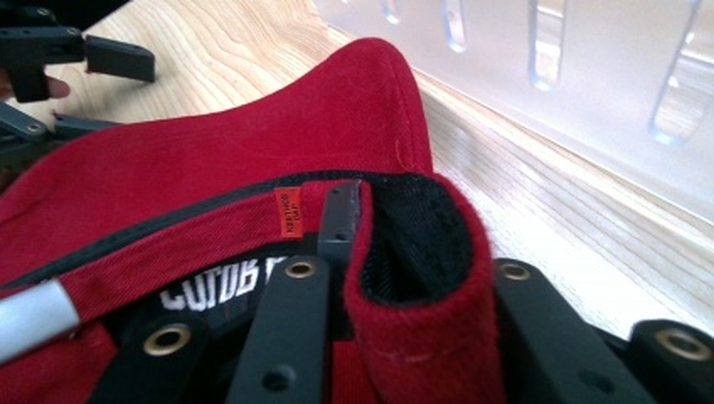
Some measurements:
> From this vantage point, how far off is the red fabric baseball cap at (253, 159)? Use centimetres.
About 18 cm.
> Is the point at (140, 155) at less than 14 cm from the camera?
no
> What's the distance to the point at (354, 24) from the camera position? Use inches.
Somewhere near 8 in.
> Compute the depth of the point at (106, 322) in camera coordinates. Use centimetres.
It's about 12 cm away.
